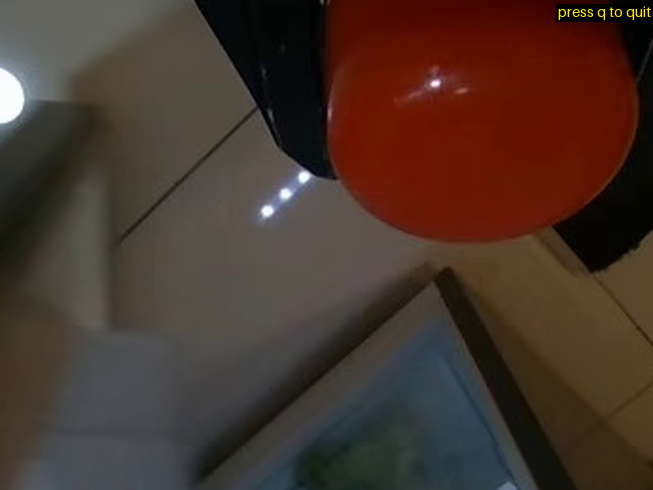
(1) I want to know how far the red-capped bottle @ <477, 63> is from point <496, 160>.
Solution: 0.9cm
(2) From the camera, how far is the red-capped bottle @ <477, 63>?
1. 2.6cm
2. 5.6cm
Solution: 2.
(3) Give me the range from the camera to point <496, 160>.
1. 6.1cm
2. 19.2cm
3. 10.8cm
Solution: 1.
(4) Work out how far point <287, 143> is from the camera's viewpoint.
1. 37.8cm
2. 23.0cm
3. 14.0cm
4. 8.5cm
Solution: 4.
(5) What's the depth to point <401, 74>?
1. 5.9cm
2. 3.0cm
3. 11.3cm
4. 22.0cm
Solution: 1.
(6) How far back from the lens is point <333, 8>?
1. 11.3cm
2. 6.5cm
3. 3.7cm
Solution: 2.
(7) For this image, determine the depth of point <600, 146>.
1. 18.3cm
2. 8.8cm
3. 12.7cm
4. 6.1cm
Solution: 4.
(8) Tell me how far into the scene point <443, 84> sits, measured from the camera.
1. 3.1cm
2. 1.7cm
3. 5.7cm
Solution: 3.
